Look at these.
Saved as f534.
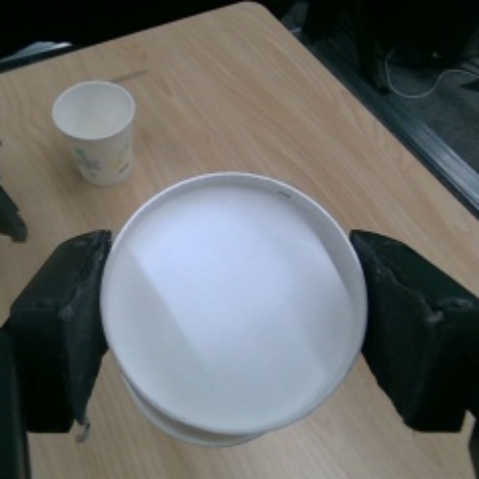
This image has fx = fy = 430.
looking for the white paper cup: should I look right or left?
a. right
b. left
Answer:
b. left
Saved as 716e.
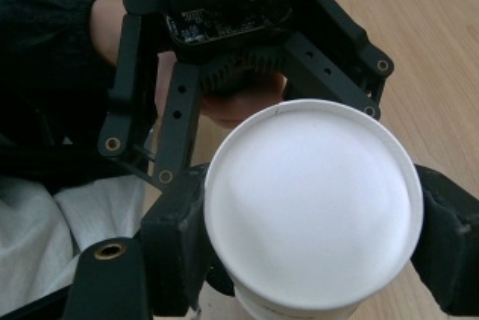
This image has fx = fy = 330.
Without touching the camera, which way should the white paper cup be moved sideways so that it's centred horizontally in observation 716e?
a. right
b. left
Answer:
b. left
